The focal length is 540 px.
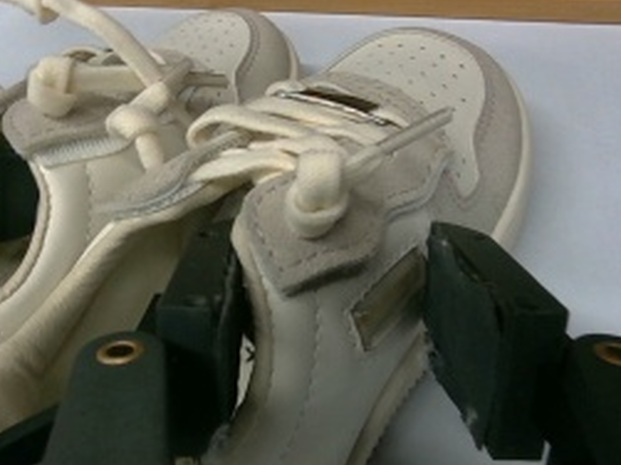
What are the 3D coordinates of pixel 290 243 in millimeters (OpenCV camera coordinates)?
(-3, 2, 80)

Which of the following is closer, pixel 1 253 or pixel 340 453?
pixel 340 453

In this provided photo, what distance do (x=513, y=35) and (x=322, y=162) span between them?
0.15m

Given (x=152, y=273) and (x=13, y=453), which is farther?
(x=152, y=273)

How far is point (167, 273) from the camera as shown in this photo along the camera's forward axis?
104mm

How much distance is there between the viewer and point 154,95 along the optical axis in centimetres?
11.3

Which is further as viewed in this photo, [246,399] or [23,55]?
[23,55]

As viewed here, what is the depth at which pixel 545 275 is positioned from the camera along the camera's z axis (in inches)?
5.51

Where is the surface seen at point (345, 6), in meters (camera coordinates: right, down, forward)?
(0.015, -0.096, 0.229)

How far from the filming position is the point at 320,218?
0.258 ft

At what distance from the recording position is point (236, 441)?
0.08 meters

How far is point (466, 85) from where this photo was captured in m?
0.14

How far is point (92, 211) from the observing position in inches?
3.71

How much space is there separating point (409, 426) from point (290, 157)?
0.07 m

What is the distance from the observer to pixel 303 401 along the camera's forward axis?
7.9 centimetres

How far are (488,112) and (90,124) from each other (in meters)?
0.09

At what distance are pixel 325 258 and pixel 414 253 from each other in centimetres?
2.4

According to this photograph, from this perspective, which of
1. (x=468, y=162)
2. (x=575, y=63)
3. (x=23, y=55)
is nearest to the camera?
(x=468, y=162)

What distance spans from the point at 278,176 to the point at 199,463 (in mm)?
44

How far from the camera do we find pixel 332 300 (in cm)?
8.1

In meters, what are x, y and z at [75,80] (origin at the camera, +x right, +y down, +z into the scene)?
(-0.047, -0.031, 0.106)

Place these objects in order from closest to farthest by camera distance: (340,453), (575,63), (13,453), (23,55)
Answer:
(13,453)
(340,453)
(575,63)
(23,55)
